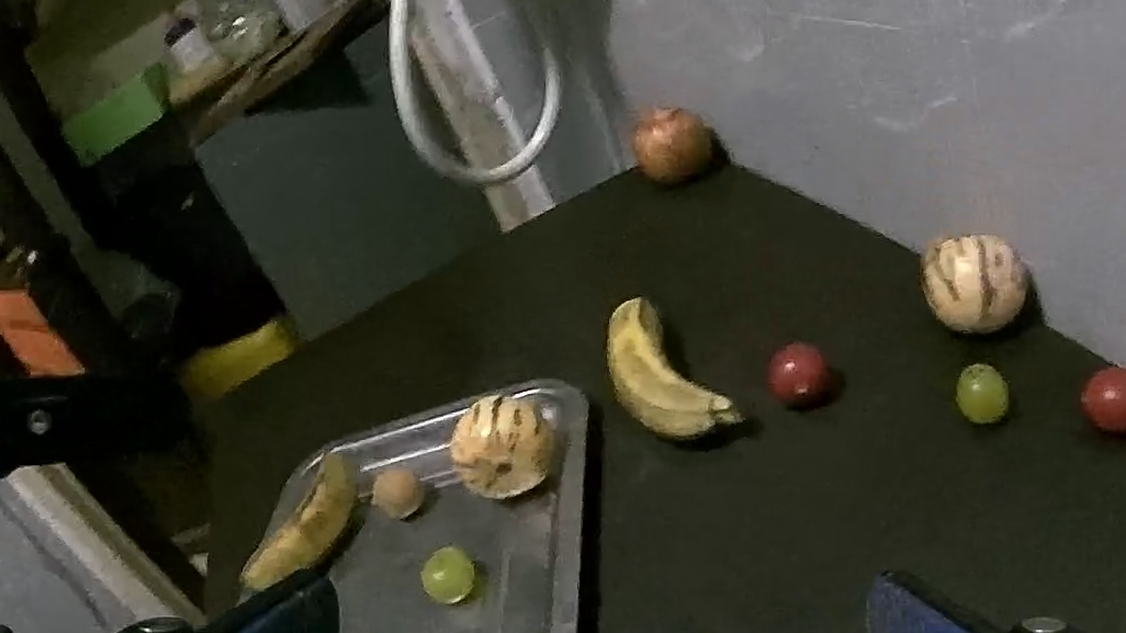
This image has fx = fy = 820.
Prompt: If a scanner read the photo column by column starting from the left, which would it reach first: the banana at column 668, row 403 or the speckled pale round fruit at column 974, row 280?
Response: the banana

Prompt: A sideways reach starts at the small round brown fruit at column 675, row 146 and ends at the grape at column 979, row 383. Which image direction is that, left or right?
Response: right

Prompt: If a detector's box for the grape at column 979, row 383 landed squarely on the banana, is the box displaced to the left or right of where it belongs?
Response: left

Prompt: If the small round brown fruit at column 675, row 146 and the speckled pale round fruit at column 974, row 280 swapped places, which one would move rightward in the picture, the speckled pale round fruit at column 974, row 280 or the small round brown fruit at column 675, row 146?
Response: the small round brown fruit

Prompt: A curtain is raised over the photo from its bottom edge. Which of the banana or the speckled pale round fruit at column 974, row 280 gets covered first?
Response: the banana

